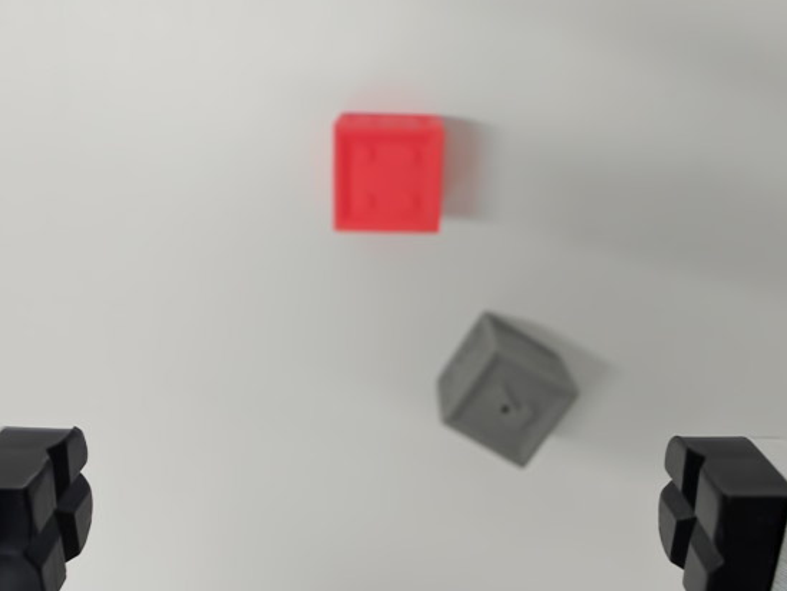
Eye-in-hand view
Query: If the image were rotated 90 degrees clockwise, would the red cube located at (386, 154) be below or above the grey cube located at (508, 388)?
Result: Above
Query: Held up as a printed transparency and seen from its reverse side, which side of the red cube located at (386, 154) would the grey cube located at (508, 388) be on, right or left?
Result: Left
